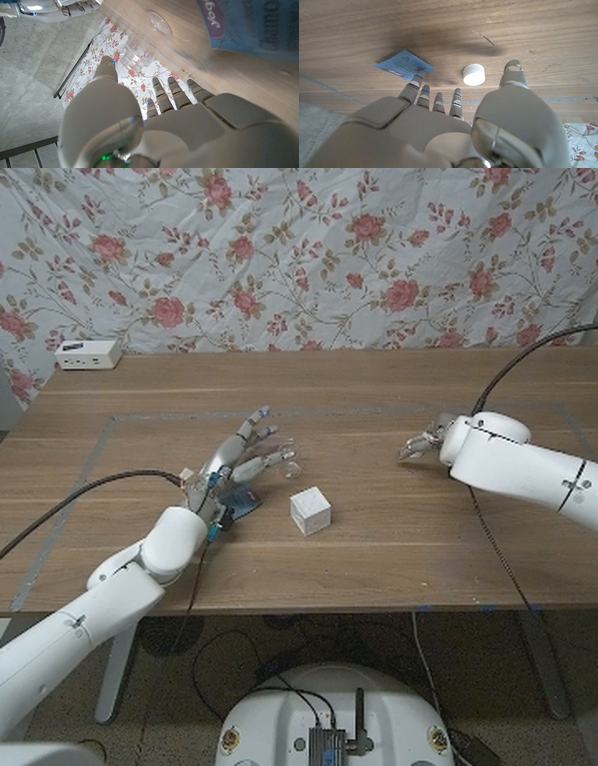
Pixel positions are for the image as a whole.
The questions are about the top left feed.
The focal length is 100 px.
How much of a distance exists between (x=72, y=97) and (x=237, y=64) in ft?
3.697

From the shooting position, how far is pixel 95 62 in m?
0.835

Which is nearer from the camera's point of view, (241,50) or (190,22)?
(241,50)

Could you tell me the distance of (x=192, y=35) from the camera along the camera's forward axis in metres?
0.115

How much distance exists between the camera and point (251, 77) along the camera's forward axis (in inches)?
3.92

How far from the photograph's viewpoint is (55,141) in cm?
135.9

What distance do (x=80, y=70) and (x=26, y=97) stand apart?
48.6 cm

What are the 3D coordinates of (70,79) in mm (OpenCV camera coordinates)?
(-703, -56, 950)

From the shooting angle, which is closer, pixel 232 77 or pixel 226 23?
pixel 226 23

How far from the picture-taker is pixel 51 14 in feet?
0.847

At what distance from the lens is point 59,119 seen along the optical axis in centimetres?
126.4

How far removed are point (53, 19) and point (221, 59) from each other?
0.389 meters

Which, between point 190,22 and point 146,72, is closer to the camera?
point 190,22

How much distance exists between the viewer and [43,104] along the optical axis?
1.012m

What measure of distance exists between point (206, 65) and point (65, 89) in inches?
47.03

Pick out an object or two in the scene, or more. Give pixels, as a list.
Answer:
- clear plastic medicine bottle (141, 44)

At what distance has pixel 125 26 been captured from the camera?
46.7 centimetres

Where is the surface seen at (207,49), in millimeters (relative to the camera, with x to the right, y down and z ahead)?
(67, -38, 115)
